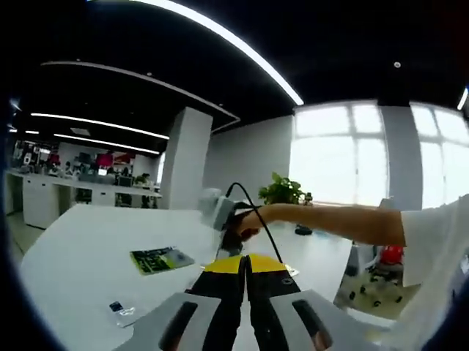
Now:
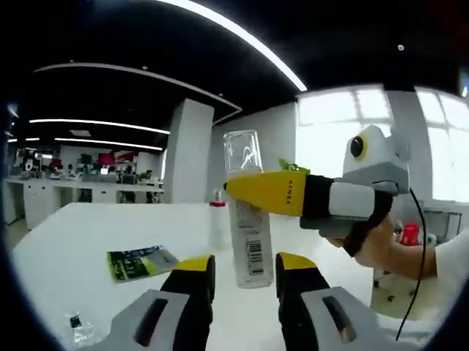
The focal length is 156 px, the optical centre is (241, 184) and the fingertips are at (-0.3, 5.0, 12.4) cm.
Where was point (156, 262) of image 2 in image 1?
[173, 259]
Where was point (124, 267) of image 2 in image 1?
[147, 263]
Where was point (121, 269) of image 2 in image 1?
[145, 264]
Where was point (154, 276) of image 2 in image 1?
[174, 269]
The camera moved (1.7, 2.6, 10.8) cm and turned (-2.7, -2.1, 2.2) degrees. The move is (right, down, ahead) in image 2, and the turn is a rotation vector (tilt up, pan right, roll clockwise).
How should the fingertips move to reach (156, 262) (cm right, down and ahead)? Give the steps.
In image 1: (173, 259)
Lens distortion: too large to triangulate
Estimated depth ≈ 26.2 cm
Right of the camera ≈ -18.1 cm
Down from the camera ≈ 16.6 cm
From the fingertips = (right, down, depth) − fingertips = (-18.1, 16.6, 26.2) − (-0.3, 5.0, 12.4) = (-17.8, 11.6, 13.8) cm
Is that point where the fingertips would close? no
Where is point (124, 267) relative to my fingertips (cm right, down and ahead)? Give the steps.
In image 1: (147, 263)
Lens distortion: too large to triangulate
Estimated depth ≈ 20.5 cm
Right of the camera ≈ -23.0 cm
Down from the camera ≈ 16.2 cm
From the fingertips = (right, down, depth) − fingertips = (-23.0, 16.2, 20.5) − (-0.3, 5.0, 12.4) = (-22.7, 11.2, 8.1) cm
Is that point where the fingertips would close? no
